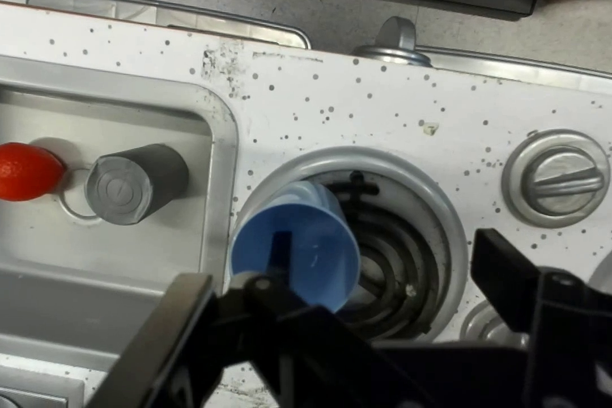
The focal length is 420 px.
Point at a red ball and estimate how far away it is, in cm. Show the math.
Pixel: (22, 171)
Edge pixels: (17, 201), (27, 144)
Apparent span = √((27 - 17)² + (201 - 144)²) = 58 px
Real span ≈ 3.9 cm
Distance from the camera = focal length × real span / apparent span = 420 × 3.9 / 58 = 28.2 cm
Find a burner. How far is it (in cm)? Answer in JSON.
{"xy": [455, 255], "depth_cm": 21.8}
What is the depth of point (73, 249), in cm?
32.2
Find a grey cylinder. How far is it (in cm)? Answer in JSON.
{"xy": [137, 183], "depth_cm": 24.1}
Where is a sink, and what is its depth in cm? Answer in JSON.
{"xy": [225, 170], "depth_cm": 22.7}
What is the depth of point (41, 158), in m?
0.286
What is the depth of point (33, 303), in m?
0.297
